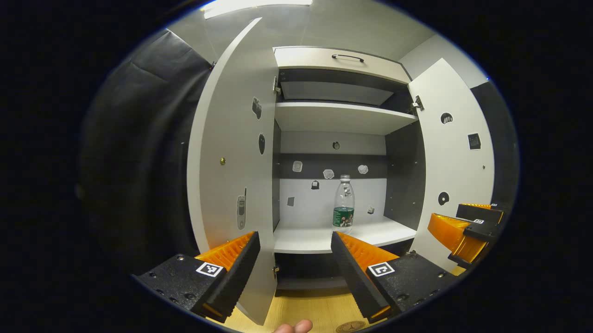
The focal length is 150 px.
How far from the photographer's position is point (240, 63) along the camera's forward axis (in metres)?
0.13

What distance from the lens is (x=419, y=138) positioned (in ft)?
1.17

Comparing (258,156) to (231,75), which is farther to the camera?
(258,156)

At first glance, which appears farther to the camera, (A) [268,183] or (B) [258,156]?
(A) [268,183]

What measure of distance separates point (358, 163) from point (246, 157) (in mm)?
543

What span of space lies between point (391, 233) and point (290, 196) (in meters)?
0.44

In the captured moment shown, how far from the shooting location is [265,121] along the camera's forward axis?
0.28m

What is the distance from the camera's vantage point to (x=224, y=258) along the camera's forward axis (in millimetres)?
84

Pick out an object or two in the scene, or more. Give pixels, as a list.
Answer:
- clear bottle (343, 204)
- handle (347, 58)
- round coaster (350, 327)

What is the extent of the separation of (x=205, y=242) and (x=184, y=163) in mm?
634

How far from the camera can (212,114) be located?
0.329 feet

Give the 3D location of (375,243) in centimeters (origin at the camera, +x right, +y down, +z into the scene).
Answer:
(24.0, 25.3, 34.1)

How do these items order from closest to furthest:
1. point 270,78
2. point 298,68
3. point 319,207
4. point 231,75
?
1. point 231,75
2. point 270,78
3. point 298,68
4. point 319,207

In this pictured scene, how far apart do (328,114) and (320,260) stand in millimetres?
653

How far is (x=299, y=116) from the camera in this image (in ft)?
1.50

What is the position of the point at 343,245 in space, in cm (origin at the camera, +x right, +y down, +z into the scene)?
(4.2, 7.7, 10.9)

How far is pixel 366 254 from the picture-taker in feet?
0.29

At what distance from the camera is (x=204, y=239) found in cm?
8.7
